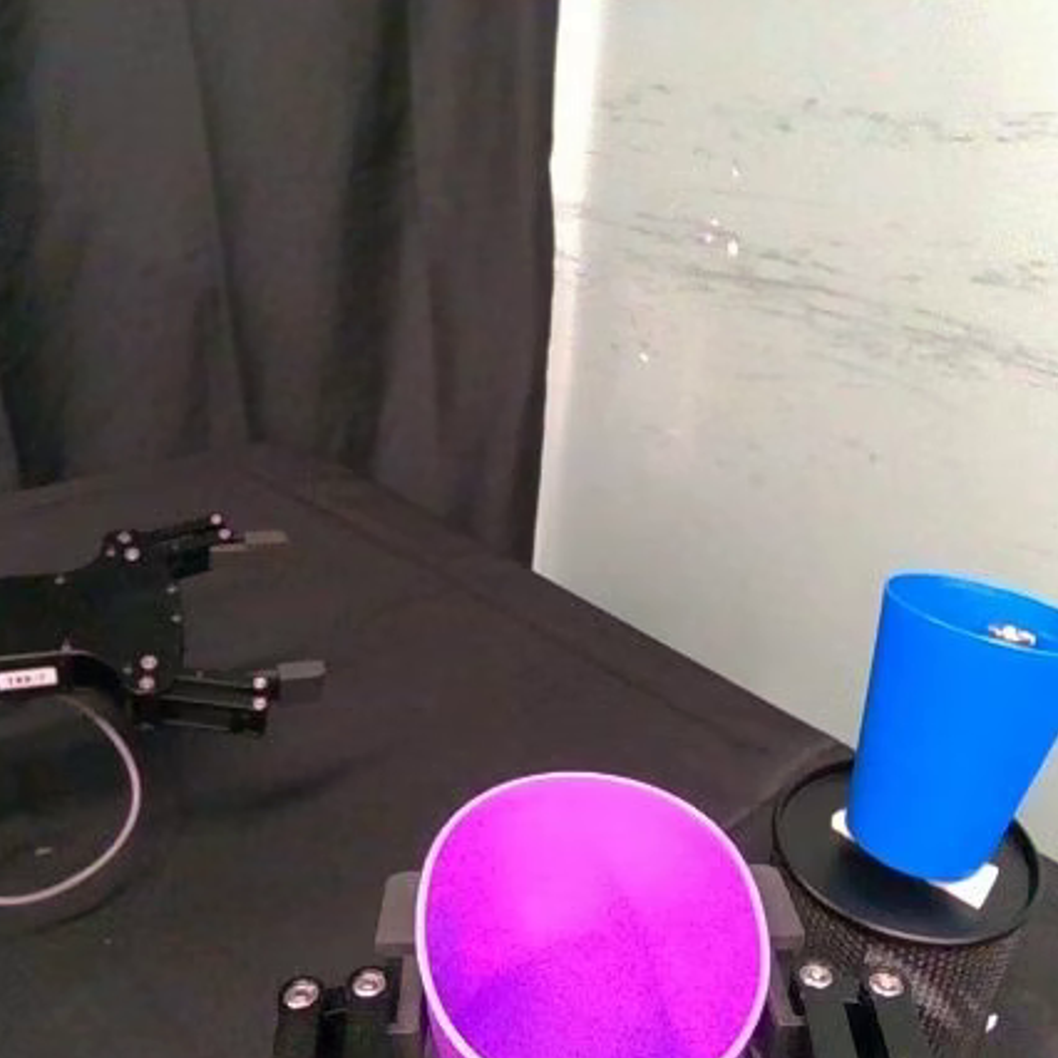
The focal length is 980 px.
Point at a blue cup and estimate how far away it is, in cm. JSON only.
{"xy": [984, 669], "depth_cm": 26.5}
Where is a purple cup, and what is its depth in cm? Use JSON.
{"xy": [557, 925], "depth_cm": 16.9}
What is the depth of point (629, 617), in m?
1.057
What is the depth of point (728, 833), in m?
0.464
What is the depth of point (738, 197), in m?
0.802
